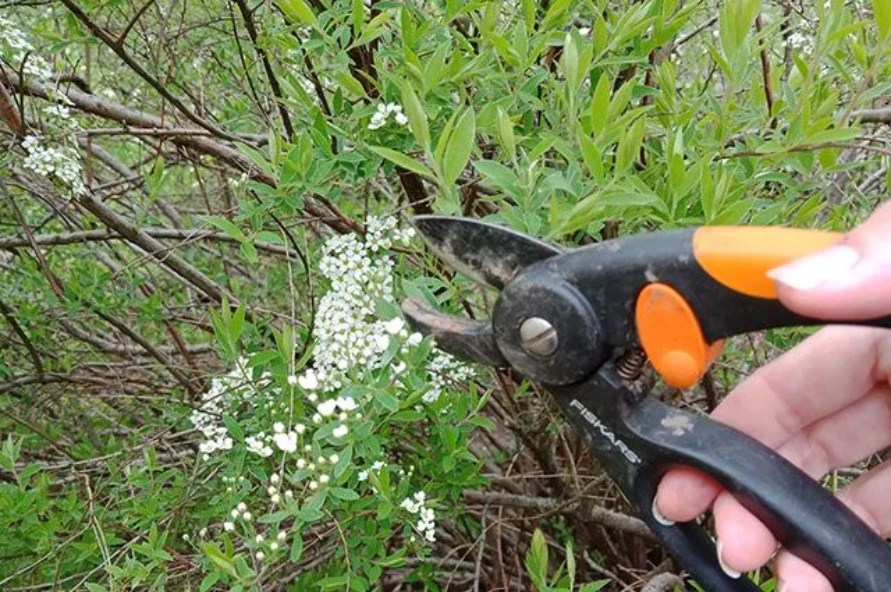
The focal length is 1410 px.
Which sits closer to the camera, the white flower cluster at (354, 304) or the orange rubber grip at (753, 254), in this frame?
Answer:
the orange rubber grip
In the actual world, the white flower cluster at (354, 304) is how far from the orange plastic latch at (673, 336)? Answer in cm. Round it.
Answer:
15 cm
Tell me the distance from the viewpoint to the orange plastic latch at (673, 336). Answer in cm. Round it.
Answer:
47 cm
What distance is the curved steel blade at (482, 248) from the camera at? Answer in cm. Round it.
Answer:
49 cm
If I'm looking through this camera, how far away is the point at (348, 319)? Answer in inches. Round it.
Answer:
22 in
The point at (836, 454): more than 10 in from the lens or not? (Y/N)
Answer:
Y
